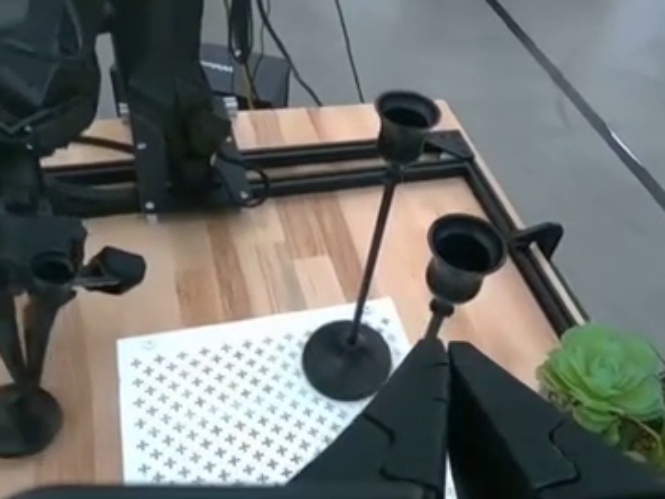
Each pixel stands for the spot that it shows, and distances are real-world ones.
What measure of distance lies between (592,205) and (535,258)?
5.435 feet

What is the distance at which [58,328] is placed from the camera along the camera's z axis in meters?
0.623

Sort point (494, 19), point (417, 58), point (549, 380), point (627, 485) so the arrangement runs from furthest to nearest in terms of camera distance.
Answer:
point (494, 19) > point (417, 58) > point (549, 380) > point (627, 485)

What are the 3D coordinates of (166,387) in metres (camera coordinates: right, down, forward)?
(-0.117, 0.099, 0.439)

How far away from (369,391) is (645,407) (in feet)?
0.693

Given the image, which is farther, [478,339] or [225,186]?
[225,186]

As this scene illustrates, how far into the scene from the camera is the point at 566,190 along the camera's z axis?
2.244 m

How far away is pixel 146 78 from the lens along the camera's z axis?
2.071 ft

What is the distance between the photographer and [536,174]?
2300 mm

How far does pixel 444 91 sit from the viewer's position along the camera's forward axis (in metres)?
2.645

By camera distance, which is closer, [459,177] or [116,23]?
[116,23]

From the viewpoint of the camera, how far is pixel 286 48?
2827 mm

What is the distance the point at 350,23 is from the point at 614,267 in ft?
5.797

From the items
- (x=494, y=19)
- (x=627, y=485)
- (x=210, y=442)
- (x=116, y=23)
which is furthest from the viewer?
(x=494, y=19)

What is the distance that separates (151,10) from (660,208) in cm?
218.6

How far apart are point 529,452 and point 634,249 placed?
226.4cm

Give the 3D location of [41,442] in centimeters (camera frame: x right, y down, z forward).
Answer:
(-25.0, 16.8, 53.8)

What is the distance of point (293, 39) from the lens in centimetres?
289.9

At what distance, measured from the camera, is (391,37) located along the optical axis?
291.5 centimetres

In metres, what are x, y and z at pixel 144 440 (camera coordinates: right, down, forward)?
(-0.124, 0.128, 0.410)

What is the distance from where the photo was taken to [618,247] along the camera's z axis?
6.752 ft

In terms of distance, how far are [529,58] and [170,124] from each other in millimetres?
2672

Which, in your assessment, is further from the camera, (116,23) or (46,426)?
(116,23)
